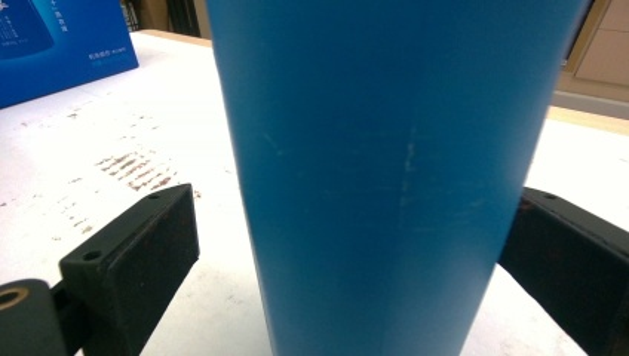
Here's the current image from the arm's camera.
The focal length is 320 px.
(1) In this image, is pixel x=153, y=101 over 200 millimetres away from the camera? Format: JSON
Solution: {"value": true}
(2) Range to pixel x=82, y=107 (millimetres)? Format: JSON
Solution: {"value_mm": 346}
(3) What's the distance to pixel x=203, y=278 from the camera position (millimetres)? Format: JSON
Solution: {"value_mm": 168}
(4) Tell me the distance from the camera to pixel x=603, y=68. [millimetres] Format: JSON
Solution: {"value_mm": 1528}
(5) Is pixel x=192, y=119 less than 100 millimetres from the camera? Format: JSON
Solution: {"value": false}
(6) Pixel x=100, y=203: less than 100 millimetres from camera? Format: JSON
Solution: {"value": false}
(7) Depth of pixel x=159, y=285 from the viewer (millimetres)? Format: JSON
Solution: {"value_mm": 73}
(8) Please compute the straight-line distance between pixel x=203, y=278 and pixel x=159, y=285. [millimetres] Format: JSON
Solution: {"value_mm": 102}
